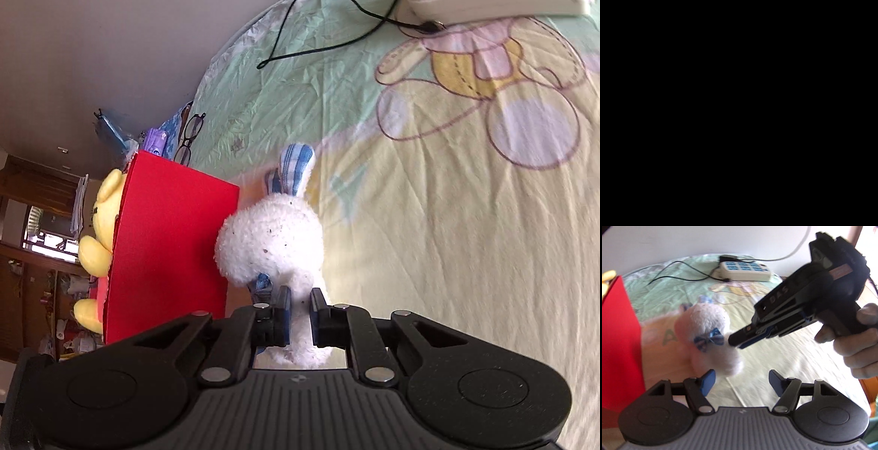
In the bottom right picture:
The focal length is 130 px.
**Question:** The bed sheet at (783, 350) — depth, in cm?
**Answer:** About 25 centimeters from the camera.

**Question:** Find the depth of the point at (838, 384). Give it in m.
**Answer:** I'd estimate 0.22 meters.

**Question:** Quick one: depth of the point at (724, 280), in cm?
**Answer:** Its depth is about 37 centimeters.

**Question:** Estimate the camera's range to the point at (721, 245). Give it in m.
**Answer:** The point at (721, 245) sits about 0.48 meters away.

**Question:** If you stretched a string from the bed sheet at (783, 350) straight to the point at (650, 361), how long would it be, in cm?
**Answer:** That's roughly 25 centimeters.

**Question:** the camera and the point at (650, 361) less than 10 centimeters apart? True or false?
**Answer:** false

